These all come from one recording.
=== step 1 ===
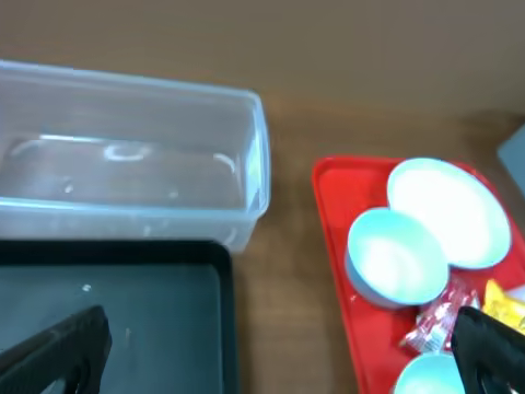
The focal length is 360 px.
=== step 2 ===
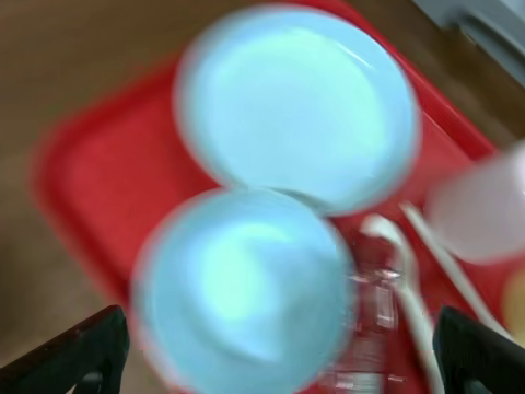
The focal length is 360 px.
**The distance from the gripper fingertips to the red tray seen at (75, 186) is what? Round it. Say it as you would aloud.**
twenty-two centimetres

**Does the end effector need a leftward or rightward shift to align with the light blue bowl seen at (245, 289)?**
left

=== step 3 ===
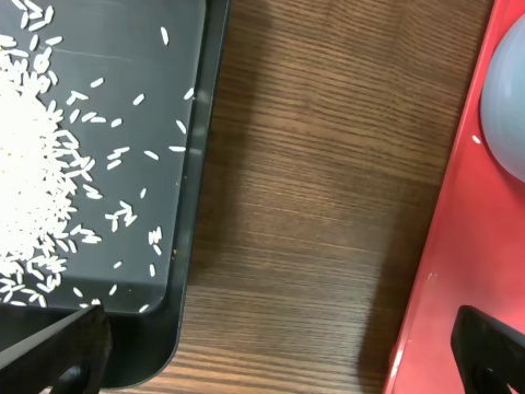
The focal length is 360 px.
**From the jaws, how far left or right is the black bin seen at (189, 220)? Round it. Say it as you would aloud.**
left four centimetres

